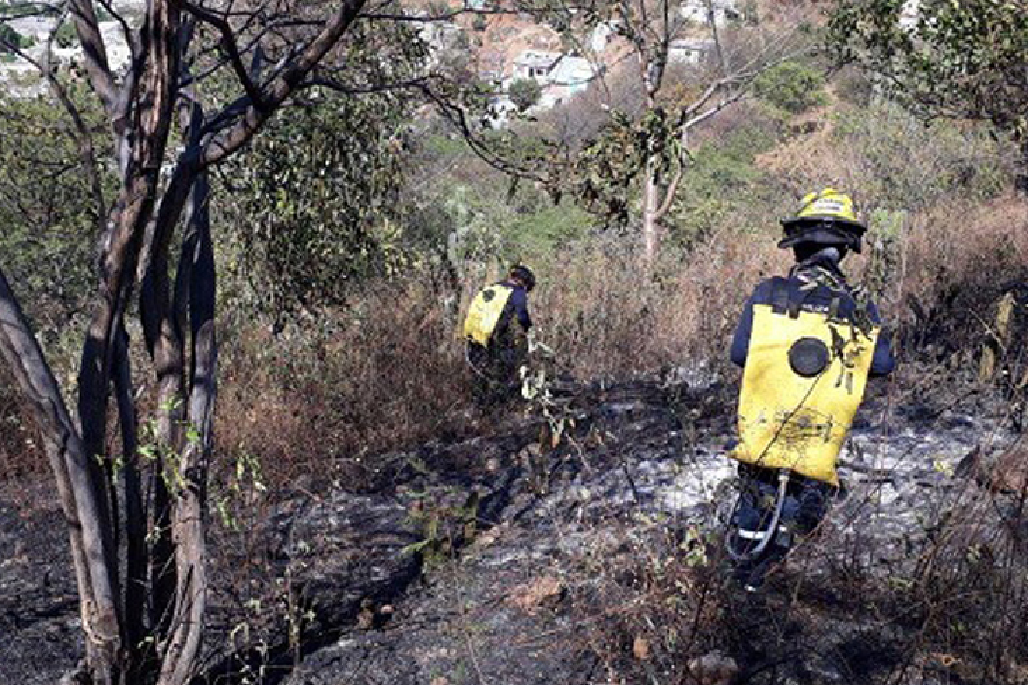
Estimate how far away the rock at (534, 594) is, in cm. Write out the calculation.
Endpoints: (512, 606), (564, 583)
Real span ≈ 23.0 cm
Apparent span = sqrt((564 - 512)^2 + (606 - 583)^2) = 57 px
Focal length ≈ 890 px
Distance from the camera = focal length * real span / apparent span = 890 * 23.0 / 57 = 359.1 cm
